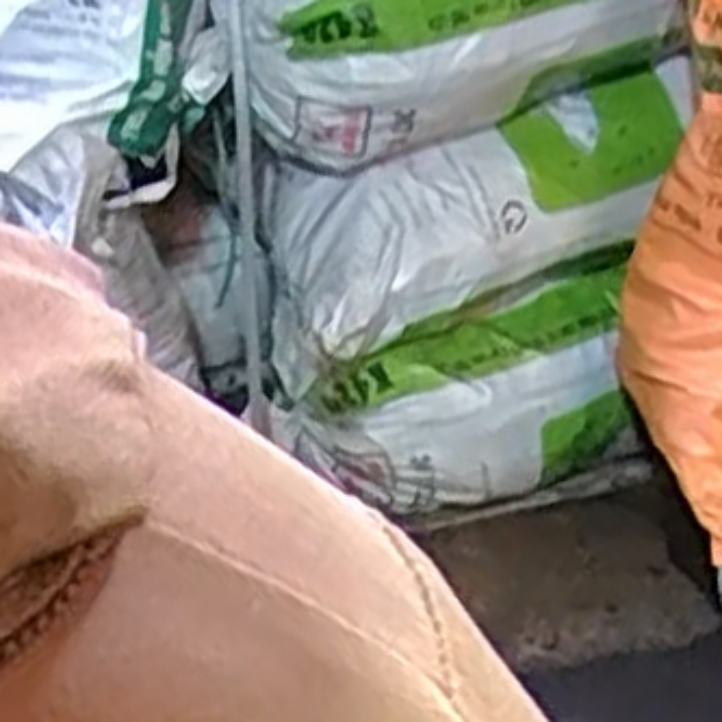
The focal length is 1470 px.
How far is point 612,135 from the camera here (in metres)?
1.895

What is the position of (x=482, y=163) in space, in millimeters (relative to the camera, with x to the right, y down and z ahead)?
(155, -252, 1866)

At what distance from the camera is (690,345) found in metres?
1.702

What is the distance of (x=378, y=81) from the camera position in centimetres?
169.1

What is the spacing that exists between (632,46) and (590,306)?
34.2cm

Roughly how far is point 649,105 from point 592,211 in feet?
0.491

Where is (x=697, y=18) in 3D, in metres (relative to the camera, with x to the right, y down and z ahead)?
(0.391, -0.399, 1.701)

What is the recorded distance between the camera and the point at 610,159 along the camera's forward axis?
6.294 ft

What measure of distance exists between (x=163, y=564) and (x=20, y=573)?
1.5cm

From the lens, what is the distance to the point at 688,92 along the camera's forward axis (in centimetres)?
177.1

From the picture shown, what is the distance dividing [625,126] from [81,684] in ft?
6.000

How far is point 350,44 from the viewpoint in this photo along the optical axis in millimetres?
1692

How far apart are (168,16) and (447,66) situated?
35.1cm

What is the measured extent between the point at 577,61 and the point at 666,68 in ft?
0.384

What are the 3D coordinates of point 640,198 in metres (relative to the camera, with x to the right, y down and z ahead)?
(0.341, -0.199, 1.795)

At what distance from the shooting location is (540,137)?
1.953 metres

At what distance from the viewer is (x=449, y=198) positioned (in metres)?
1.888

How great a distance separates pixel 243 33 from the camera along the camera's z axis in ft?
5.747
